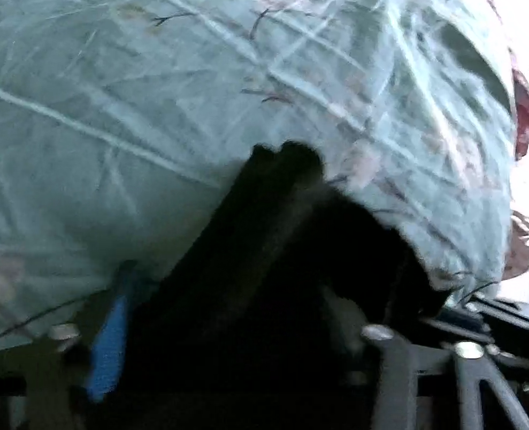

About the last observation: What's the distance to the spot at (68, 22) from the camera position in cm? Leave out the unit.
14
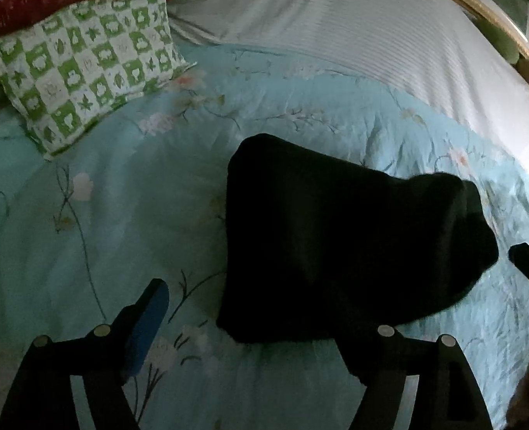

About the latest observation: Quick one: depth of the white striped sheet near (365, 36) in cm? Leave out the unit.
40
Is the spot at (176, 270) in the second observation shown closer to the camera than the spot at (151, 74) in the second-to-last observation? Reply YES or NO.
NO.
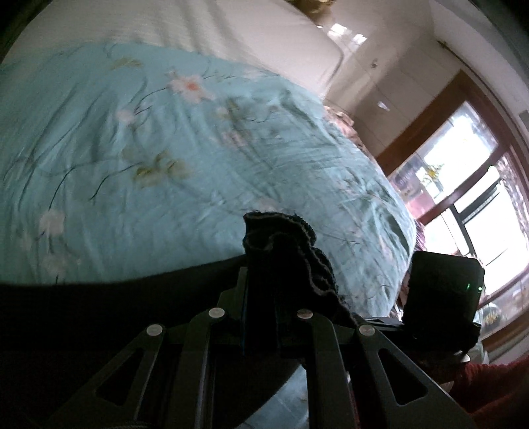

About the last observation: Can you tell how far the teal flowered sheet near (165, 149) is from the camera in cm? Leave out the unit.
24
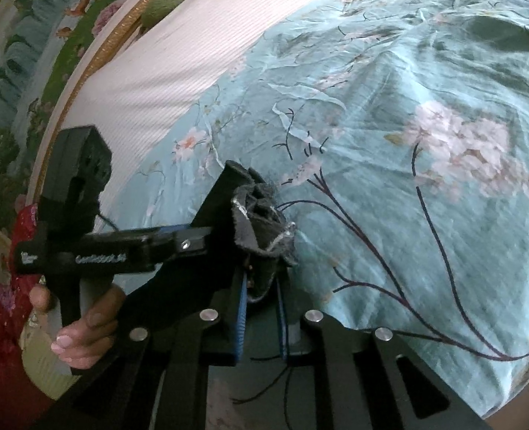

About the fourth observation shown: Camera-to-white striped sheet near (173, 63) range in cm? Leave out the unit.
54
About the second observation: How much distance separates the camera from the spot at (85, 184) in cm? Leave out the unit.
21
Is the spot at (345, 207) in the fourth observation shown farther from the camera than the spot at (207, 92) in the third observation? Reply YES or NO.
NO.
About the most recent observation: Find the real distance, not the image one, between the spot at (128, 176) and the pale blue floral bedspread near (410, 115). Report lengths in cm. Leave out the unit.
74
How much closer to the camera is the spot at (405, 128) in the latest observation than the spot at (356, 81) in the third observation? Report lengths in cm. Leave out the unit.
109
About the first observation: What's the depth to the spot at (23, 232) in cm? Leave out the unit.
11
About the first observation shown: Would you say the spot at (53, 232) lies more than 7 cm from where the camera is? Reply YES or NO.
YES.
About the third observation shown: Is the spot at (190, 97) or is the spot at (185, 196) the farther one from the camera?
spot at (190, 97)
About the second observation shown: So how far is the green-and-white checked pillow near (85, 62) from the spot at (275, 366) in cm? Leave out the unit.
45
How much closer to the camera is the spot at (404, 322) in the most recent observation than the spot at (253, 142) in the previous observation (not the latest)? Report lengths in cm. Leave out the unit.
28
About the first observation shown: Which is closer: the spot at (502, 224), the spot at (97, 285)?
spot at (97, 285)
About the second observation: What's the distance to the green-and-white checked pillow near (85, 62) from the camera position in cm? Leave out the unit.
23
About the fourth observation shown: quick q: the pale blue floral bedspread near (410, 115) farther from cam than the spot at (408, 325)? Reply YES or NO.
YES.
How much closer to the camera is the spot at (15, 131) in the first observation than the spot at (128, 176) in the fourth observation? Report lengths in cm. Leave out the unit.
51
